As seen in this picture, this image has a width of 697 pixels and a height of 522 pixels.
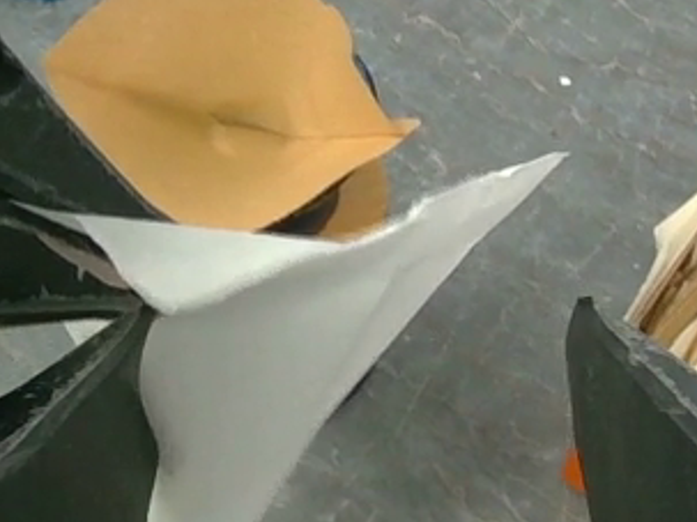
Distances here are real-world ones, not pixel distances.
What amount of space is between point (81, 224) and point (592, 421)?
81mm

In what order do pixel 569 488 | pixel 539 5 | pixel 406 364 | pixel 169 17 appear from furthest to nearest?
pixel 539 5 → pixel 406 364 → pixel 569 488 → pixel 169 17

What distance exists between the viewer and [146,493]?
135 mm

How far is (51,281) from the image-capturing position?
0.490 feet

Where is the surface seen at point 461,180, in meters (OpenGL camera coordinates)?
(0.067, 0.048, -0.583)

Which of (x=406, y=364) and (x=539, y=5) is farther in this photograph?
(x=539, y=5)

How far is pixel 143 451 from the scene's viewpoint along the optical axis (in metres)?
0.133

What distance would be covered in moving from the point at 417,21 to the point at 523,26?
0.227ft

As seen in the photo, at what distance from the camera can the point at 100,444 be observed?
11.3cm

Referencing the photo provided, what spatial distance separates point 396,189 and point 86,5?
259 millimetres

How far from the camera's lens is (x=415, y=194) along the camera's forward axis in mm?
580

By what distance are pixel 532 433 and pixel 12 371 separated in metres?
0.275

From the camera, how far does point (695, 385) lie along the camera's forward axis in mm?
109

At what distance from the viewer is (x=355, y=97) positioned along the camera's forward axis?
330mm

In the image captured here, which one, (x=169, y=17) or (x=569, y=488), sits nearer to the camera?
(x=169, y=17)

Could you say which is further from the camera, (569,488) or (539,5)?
(539,5)

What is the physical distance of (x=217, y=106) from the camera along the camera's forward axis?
1.288ft

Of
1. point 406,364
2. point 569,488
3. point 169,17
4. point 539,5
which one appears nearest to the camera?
point 169,17

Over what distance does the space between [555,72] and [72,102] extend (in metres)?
0.361

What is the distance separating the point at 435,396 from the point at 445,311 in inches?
1.94

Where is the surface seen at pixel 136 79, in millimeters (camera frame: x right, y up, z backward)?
(-78, 67, -367)

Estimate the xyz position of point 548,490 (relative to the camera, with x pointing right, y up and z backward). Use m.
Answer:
(0.099, -0.112, -0.489)

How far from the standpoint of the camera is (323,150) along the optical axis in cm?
34.7
